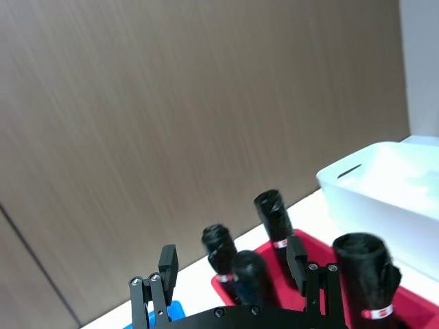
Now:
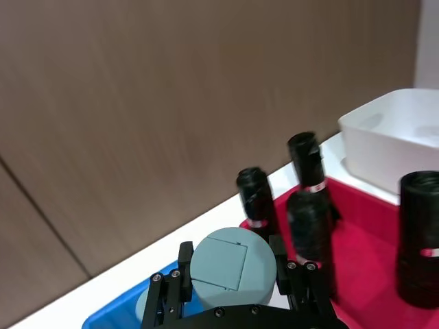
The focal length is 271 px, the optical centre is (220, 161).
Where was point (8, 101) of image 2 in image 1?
[18, 166]
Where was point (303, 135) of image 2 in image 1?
[269, 192]
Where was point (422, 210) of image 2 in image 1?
[352, 272]
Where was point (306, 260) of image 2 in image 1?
hidden
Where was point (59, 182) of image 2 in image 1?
[56, 234]
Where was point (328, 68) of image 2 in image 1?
[313, 123]
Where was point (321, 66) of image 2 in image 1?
[305, 121]
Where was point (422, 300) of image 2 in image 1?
out of view
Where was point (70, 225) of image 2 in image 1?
[64, 273]
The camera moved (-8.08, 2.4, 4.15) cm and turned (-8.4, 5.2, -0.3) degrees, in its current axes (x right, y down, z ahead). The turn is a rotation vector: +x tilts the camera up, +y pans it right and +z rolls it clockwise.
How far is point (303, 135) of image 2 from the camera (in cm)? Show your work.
Same point in image 1: (269, 192)
Lens distortion: small
Without the rotation = (269, 192) rotated by (8.4, -5.2, 0.3) degrees = (244, 152)
Parallax in x = 244 - 303 = -59 px
Pixels from centre = 244 - 220 = 24 px
Depth = (focal length · move right - pixels from centre · move ahead) / parallax = (271 · (-8.08) - 24 · 4.15) / (-59) = (-2189.68 - 99.6) / (-59) = -2289.28 / (-59) = 38.8 cm
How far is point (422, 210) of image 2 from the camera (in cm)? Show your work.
Same point in image 1: (352, 272)
Lens distortion: small
Without the rotation = (352, 272) rotated by (8.4, -5.2, 0.3) degrees = (317, 225)
Parallax in x = 317 - 422 = -105 px
Pixels from centre = 317 - 220 = 97 px
Depth = (focal length · move right - pixels from centre · move ahead) / parallax = (271 · (-8.08) - 97 · 4.15) / (-105) = (-2189.68 - 402.55) / (-105) = -2592.23 / (-105) = 24.7 cm
